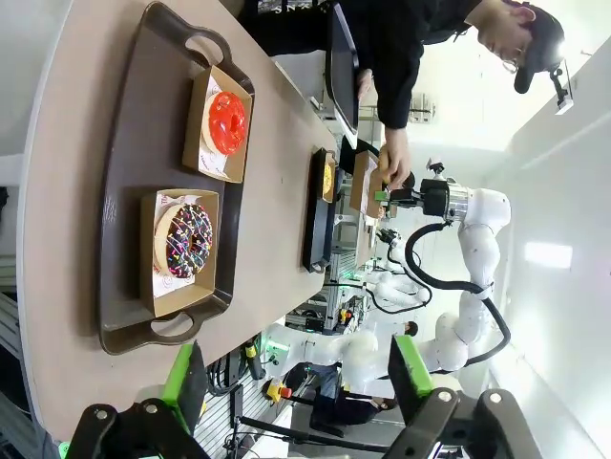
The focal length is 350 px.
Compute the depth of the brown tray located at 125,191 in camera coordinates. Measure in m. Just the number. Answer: 0.341
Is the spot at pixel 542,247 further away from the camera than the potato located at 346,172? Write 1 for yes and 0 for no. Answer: No potato in this image
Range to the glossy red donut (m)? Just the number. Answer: 0.462
